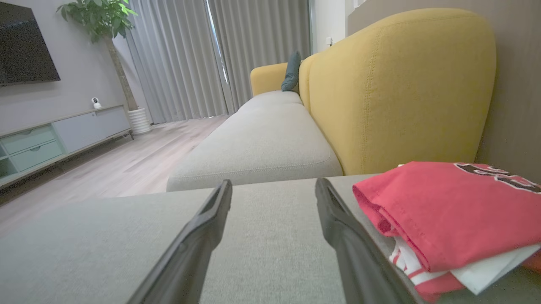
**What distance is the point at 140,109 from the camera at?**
3.248 m.

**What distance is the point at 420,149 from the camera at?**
0.493 m.

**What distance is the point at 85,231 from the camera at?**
0.363 m.

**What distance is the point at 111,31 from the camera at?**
2.772 m.

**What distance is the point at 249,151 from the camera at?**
0.683 m.

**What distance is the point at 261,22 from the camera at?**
3.247 m.

